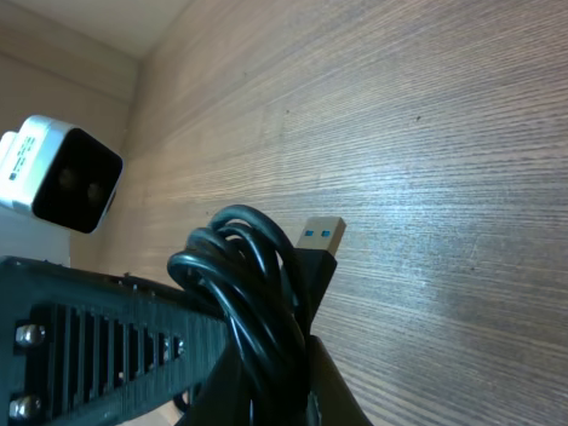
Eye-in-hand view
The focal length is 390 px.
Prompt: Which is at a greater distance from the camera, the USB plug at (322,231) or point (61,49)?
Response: Point (61,49).

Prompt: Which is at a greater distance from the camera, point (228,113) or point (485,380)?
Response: Point (228,113).

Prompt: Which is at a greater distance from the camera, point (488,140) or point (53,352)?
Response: Point (488,140).

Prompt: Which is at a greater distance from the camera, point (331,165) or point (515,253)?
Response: Point (331,165).

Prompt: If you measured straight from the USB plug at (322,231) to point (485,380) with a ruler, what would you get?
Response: 12.1cm.

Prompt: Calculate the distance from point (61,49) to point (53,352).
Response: 92.8cm.

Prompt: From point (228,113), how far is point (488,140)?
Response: 34.1cm.

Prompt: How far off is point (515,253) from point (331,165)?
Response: 15.8cm.

